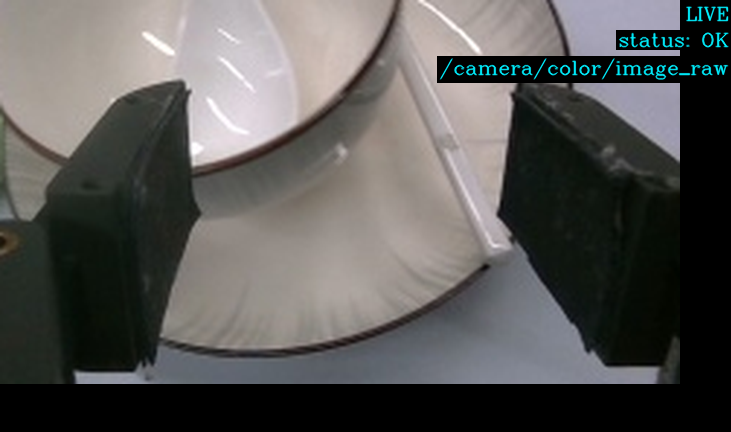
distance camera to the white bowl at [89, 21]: 18.9 centimetres
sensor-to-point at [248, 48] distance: 19.2 centimetres
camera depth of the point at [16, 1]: 17.3 centimetres
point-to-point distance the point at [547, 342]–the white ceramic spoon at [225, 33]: 13.2 centimetres
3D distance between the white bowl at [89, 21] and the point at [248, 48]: 5.0 centimetres
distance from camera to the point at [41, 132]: 15.2 centimetres
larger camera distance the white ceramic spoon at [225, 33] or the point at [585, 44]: the point at [585, 44]
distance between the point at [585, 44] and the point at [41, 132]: 18.4 centimetres
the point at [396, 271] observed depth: 18.6 centimetres
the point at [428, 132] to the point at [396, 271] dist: 4.5 centimetres
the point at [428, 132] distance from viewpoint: 19.9 centimetres
